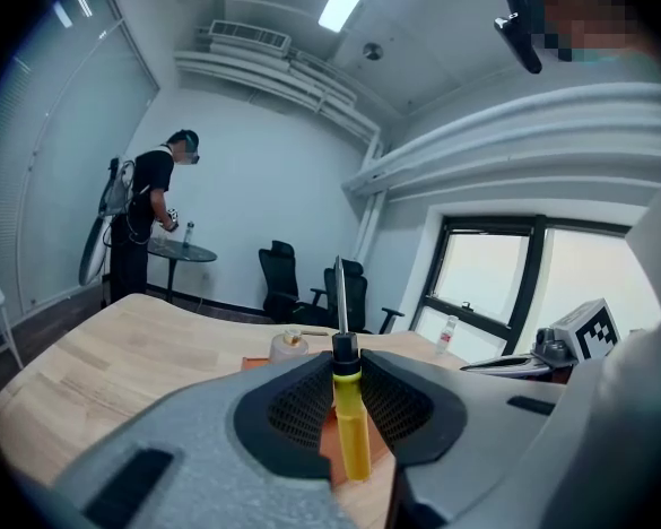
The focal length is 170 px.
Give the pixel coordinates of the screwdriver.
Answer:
[353,430]

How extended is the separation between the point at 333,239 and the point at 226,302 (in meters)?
1.570

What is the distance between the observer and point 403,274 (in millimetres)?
1547

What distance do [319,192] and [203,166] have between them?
1400 millimetres

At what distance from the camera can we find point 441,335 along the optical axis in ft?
2.156

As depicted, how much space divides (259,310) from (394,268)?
1.678 meters

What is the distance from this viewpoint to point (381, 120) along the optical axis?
2032 mm

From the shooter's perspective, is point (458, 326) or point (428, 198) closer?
point (458, 326)

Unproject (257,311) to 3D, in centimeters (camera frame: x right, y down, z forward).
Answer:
(-92.3, 58.4, 201.9)

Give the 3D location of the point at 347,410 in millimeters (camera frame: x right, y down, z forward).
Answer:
(9, 91, 86)

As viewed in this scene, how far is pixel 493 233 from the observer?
1078 mm

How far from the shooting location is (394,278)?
1639 millimetres

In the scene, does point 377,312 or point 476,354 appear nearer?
point 476,354

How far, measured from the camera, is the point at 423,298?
1555 millimetres

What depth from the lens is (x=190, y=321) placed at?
1.411ft

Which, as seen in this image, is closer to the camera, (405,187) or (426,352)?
(426,352)

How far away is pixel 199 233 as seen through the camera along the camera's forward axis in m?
1.645

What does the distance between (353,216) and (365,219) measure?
340mm
